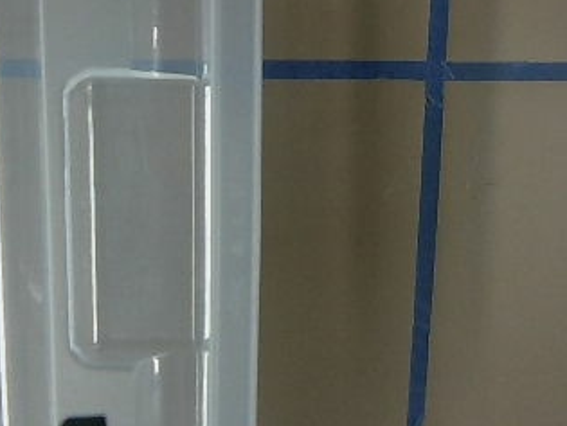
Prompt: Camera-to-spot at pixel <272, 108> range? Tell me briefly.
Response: That's 42.0 centimeters.

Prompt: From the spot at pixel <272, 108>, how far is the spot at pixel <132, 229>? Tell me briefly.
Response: They're about 9.5 centimeters apart.

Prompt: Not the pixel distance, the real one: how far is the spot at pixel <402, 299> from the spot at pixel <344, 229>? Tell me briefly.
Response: Looks like 5.2 centimeters.

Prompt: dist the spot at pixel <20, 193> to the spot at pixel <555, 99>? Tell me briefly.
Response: Straight line: 27.8 centimeters.

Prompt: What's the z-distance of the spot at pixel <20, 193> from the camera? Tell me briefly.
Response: Approximately 42.3 centimeters.

